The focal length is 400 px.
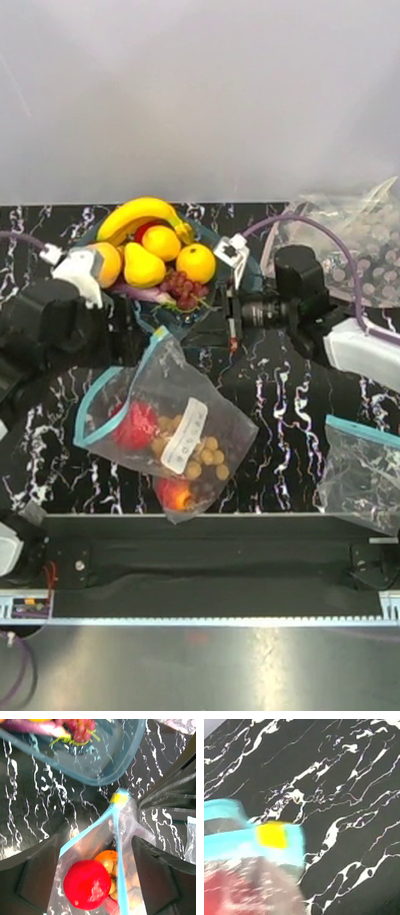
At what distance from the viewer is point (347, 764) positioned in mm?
434

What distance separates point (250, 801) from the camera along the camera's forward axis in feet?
1.674

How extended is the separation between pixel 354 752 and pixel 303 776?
0.067 metres

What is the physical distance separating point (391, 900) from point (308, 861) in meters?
0.104

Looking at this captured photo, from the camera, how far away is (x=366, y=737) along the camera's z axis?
43.7cm

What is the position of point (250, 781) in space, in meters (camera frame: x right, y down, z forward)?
(-0.068, -0.046, 0.531)

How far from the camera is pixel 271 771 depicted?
0.512 metres

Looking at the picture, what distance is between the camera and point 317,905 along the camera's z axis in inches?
14.50

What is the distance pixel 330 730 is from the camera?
0.479 metres

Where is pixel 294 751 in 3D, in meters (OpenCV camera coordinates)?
(-0.010, -0.079, 0.501)

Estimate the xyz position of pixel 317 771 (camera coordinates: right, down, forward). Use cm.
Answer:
(1.6, -5.0, 45.9)

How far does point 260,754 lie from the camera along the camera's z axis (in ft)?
1.783

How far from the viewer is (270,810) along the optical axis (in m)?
0.475

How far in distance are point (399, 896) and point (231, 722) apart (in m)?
0.416

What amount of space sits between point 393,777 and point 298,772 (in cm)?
12.7

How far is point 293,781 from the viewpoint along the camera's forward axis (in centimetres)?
47.6
